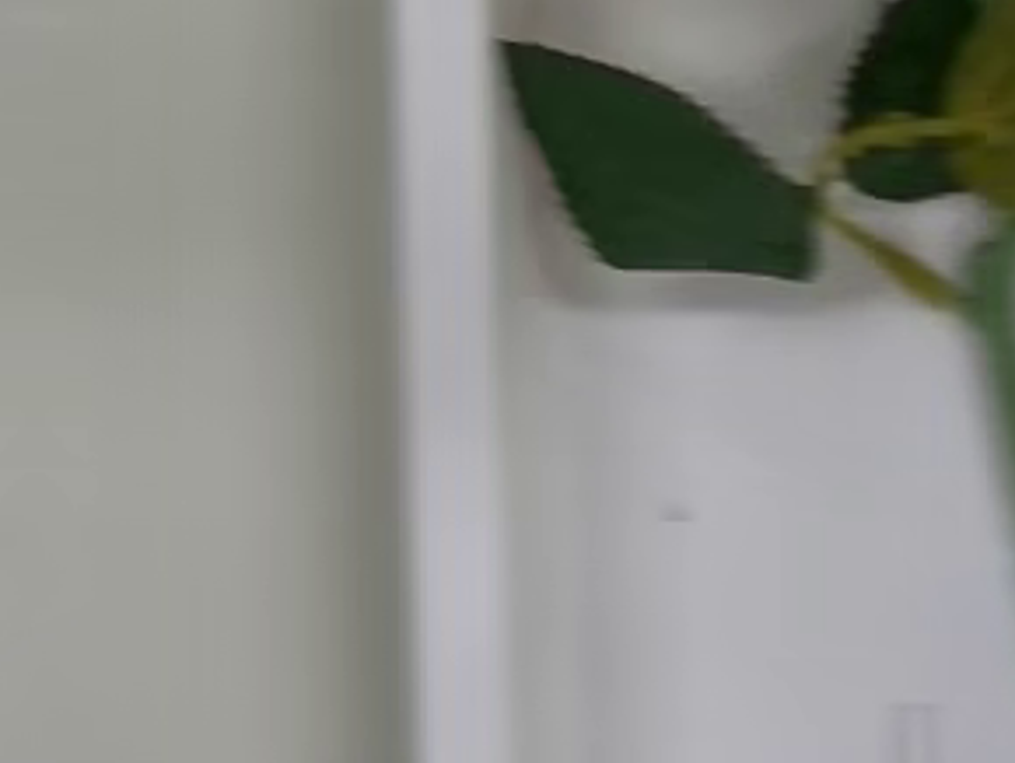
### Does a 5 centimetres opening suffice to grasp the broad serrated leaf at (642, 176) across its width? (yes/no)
Yes

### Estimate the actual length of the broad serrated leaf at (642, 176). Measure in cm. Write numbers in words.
Four centimetres

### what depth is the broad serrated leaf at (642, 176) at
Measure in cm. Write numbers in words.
Twenty centimetres

